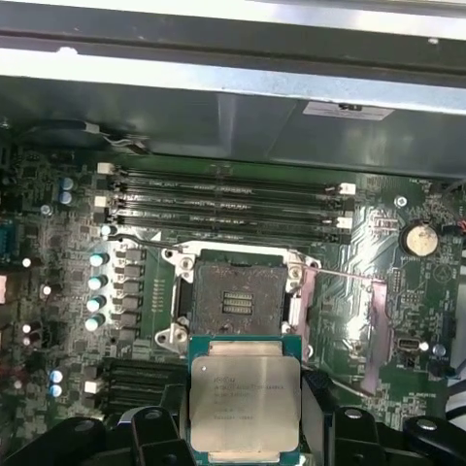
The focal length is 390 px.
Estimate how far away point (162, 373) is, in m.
0.250
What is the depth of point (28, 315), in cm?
25.3
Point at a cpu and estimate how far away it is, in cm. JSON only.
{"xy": [243, 402], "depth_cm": 14.9}
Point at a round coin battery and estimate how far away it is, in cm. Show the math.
Position in the image: (417, 238)
Opposite edges: (400, 240), (438, 240)
Apparent span = 438 - 400 = 38 px
Real span ~ 2.3 cm
Distance from the camera = focal length * real span / apparent span = 390 * 2.3 / 38 = 23.6 cm
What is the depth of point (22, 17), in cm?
9.8
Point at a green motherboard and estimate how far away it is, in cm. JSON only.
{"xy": [59, 263], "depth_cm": 25.2}
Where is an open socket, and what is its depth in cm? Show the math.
Position in the image: (238, 300)
Opposite edges: (172, 296), (310, 304)
Apparent span = sqrt((310 - 172)**2 + (304 - 296)**2) = 138 px
Real span ~ 8.8 cm
Distance from the camera = focal length * real span / apparent span = 390 * 8.8 / 138 = 24.9 cm
